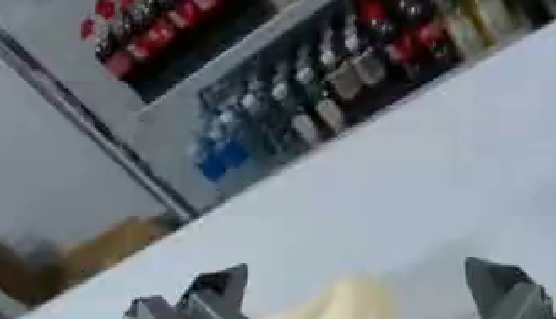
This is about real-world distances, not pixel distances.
The distance from the spot at pixel [408, 9] to the spot at pixel [528, 267] is 100 cm.
Of the spot at pixel [416, 61] and the spot at pixel [54, 206], the shallower in depth is the spot at pixel [416, 61].
The camera depth at the spot at pixel [59, 213] is 263 cm.
The estimated depth of the spot at pixel [408, 9] from the camera is 119 cm.
From the lens, the spot at pixel [100, 304] is about 61 cm away.
